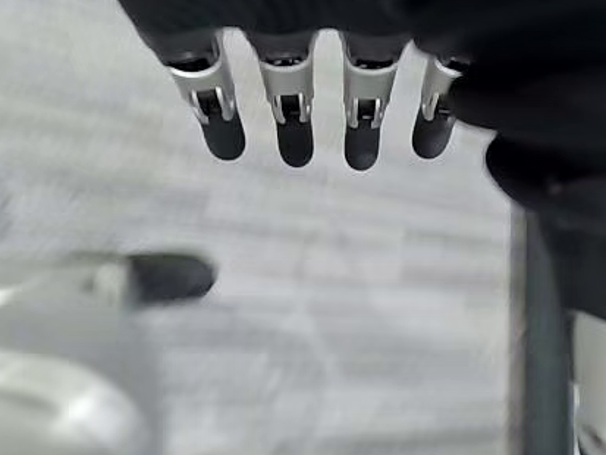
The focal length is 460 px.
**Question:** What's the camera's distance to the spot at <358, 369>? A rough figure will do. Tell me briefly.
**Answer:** The spot at <358, 369> sits about 27 inches away.

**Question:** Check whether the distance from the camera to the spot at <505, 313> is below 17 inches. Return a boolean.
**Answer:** False

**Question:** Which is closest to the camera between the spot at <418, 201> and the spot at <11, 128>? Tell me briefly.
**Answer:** the spot at <11, 128>

